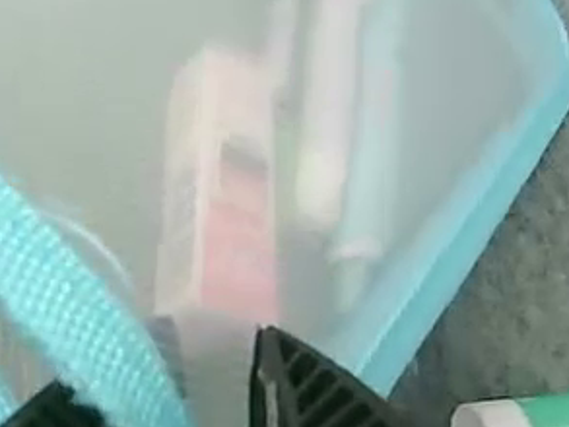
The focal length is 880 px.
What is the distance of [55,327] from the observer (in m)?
0.113

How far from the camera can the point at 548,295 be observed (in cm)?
24.8

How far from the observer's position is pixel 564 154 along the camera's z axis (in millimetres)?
262

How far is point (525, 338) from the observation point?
24.2 centimetres

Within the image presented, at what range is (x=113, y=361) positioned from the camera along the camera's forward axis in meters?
0.115

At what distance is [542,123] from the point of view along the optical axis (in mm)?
260

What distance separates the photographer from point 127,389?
115 millimetres

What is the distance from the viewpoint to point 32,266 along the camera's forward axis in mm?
114
